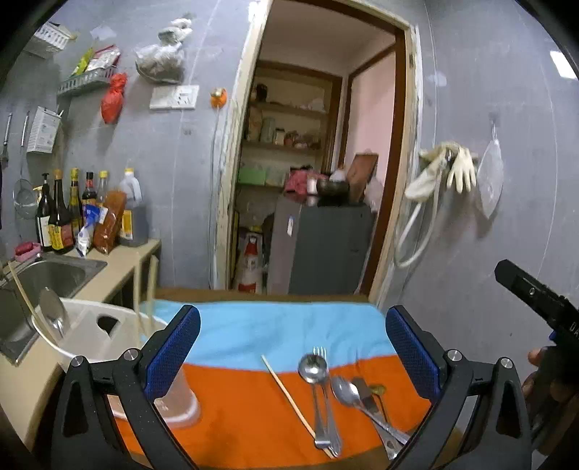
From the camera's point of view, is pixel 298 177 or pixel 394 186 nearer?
pixel 394 186

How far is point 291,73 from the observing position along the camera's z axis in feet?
5.350

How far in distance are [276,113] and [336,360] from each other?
209.4 centimetres

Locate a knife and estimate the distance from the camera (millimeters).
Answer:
[365,394], 254 millimeters

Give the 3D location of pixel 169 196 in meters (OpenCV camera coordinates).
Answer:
(-0.408, -0.161, 0.659)

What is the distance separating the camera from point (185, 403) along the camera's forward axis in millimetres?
167

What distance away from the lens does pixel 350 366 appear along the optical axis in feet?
1.022

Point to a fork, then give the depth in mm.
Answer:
(329, 405), 234 mm

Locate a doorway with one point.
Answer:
(311, 181)

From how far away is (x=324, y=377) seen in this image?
11.21 inches

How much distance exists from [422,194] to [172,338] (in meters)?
0.879

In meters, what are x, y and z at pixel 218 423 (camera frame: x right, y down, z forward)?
(-0.083, 0.206, 0.183)

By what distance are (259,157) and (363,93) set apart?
1.100 metres

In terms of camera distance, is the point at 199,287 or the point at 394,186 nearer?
the point at 199,287

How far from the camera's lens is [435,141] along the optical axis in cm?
77.1

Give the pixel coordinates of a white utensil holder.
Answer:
(87, 336)

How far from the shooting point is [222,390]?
231 millimetres

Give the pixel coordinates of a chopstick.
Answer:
[290,397]

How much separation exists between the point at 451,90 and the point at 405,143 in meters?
0.376

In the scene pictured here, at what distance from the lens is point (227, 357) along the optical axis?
286 mm

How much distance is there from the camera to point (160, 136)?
22.97 inches

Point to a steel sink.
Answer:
(50, 278)
